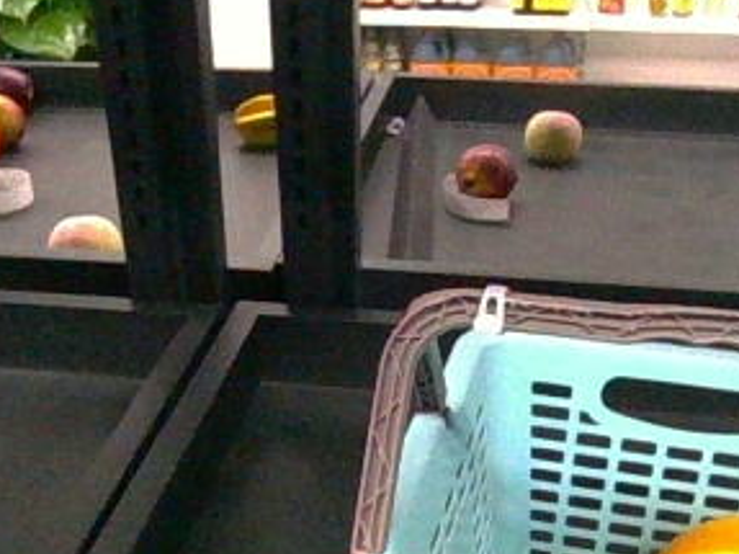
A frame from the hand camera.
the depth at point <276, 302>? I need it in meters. ~1.008 m
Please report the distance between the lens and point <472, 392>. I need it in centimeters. ~57.8 cm
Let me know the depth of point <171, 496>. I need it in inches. ~28.1 in
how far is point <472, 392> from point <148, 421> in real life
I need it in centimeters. ~31.4 cm
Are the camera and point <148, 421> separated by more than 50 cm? Yep
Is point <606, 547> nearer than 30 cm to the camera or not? Nope
